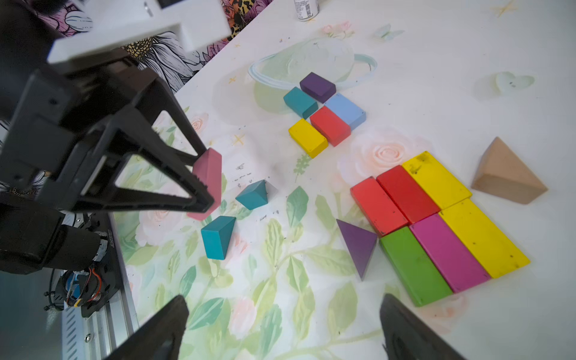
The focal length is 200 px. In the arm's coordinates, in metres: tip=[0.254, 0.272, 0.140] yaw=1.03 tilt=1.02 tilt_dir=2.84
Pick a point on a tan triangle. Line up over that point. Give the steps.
Tan triangle: pixel (505, 178)
Where the gripper would land: (331, 306)
Offset right in the image ≈ 0.162 m
Offset up in the image ≈ 0.091 m
Image right, in the arm's axes = (cos(yaw), sin(yaw)) = (cos(1.03), sin(1.03)) = (0.515, 0.857)
Image up, in the arm's axes = (-sin(yaw), cos(yaw)) = (-0.857, 0.515)
Move = offset right × image right + offset up × image up = 0.162 × (0.515, 0.857) + 0.091 × (-0.857, 0.515) = (0.005, 0.186) m
Goal = tip + move = (0.254, 0.272) + (0.005, 0.186) = (0.259, 0.458) m
Distance to move = √(0.005² + 0.186²) = 0.186 m
Lined up before moving (within 0.02 m)? 0.186 ≥ 0.02, so no
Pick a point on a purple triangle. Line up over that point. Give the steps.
Purple triangle: pixel (358, 246)
Where the gripper would land: (331, 306)
Offset right in the image ≈ 0.034 m
Offset up in the image ≈ 0.046 m
Image right, in the arm's axes = (cos(yaw), sin(yaw)) = (cos(1.03), sin(1.03)) = (0.515, 0.857)
Image up, in the arm's axes = (-sin(yaw), cos(yaw)) = (-0.857, 0.515)
Move = offset right × image right + offset up × image up = 0.034 × (0.515, 0.857) + 0.046 × (-0.857, 0.515) = (-0.022, 0.053) m
Goal = tip + move = (0.254, 0.272) + (-0.022, 0.053) = (0.232, 0.325) m
Distance to move = √((-0.022)² + 0.053²) = 0.057 m
Lined up before moving (within 0.02 m)? 0.057 ≥ 0.02, so no
